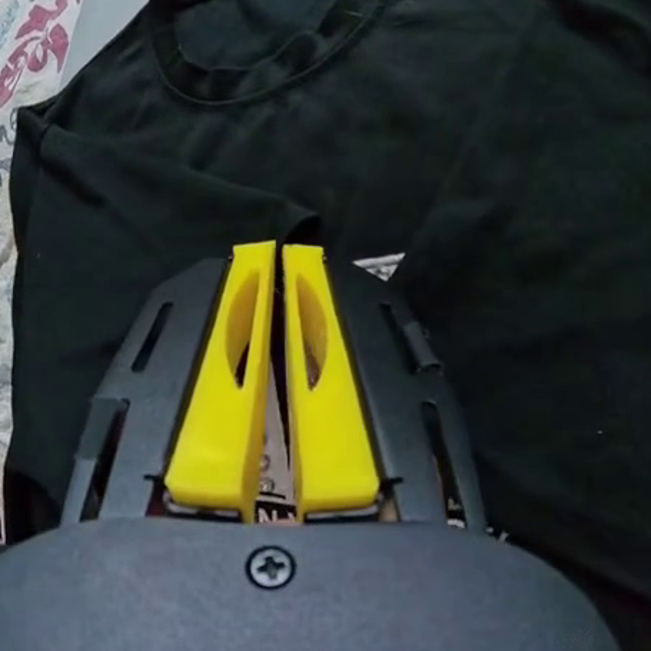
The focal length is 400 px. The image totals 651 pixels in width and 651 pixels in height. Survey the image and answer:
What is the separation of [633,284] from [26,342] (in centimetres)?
45.7

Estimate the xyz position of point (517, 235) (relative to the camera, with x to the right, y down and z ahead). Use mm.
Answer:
(95, -41, 185)

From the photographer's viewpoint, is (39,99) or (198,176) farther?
(39,99)

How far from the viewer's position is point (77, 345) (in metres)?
0.288

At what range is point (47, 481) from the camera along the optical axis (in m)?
0.301

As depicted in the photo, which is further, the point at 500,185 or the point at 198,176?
the point at 198,176

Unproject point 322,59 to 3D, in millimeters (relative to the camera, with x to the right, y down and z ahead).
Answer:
(2, -170, 225)

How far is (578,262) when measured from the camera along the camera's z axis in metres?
0.175

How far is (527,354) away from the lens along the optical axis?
0.598 feet

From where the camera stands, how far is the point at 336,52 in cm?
22.1

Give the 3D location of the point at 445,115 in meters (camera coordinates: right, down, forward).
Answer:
(0.070, -0.112, 0.199)

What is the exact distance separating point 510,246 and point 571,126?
0.075 m

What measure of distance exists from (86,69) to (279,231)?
304 mm

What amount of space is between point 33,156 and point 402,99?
352mm

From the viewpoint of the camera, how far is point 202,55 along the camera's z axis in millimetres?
262

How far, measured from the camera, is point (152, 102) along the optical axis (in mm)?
275

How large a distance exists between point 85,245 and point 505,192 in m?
0.309

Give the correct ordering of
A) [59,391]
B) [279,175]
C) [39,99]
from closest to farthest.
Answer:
[279,175] < [59,391] < [39,99]

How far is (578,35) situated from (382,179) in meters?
0.148

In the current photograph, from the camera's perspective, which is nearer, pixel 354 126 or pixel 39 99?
pixel 354 126

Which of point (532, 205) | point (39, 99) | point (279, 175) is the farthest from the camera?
point (39, 99)

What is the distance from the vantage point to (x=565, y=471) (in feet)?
0.572

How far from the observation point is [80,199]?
0.296 metres
